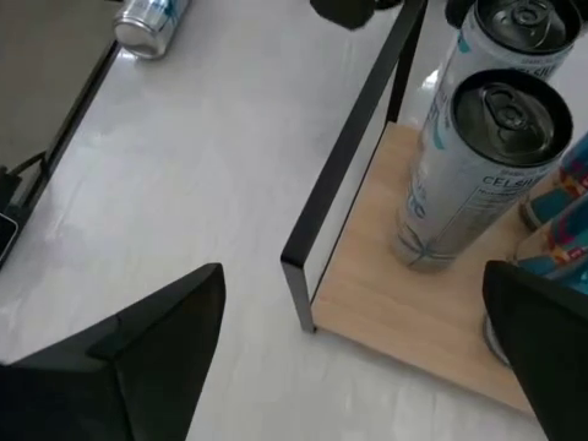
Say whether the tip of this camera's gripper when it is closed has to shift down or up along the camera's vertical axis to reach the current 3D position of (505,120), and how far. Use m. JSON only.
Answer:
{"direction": "up", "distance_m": 0.062}

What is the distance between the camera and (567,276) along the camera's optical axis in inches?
7.31

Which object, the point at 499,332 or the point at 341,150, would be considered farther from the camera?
the point at 341,150

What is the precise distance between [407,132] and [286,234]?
0.476 feet

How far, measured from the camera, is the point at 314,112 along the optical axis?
0.433 metres

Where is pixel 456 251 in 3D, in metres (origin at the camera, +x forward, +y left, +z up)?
(0.258, -0.109, -0.021)

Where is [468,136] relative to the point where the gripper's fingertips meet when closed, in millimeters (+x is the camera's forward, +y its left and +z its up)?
(58, -58, 55)

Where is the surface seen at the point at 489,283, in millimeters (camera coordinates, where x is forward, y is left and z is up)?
(104, -53, -17)

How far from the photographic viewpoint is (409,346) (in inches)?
10.98

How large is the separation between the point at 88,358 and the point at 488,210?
18.6 centimetres

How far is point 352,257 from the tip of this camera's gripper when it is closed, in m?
0.206

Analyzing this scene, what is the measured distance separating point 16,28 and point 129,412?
6.811 feet

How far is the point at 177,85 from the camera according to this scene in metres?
0.458

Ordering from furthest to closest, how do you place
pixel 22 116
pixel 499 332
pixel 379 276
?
pixel 22 116
pixel 379 276
pixel 499 332

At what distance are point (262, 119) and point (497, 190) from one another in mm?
303

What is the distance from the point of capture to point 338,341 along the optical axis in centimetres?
33.1

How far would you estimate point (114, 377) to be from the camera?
0.060 meters

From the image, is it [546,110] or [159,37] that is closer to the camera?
[546,110]

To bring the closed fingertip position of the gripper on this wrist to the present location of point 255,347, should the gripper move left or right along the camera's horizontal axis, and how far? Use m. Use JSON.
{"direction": "left", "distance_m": 0.049}

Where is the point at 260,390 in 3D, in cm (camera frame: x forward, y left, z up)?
(31.9, 2.6, -13.6)

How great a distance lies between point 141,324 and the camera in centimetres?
7.3

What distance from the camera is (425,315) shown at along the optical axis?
0.944ft

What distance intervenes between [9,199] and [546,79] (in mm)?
437

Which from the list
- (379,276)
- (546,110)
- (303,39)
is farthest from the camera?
(303,39)

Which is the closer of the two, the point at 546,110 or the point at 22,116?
the point at 546,110

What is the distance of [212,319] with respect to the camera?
0.096m

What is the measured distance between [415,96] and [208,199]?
0.251 m
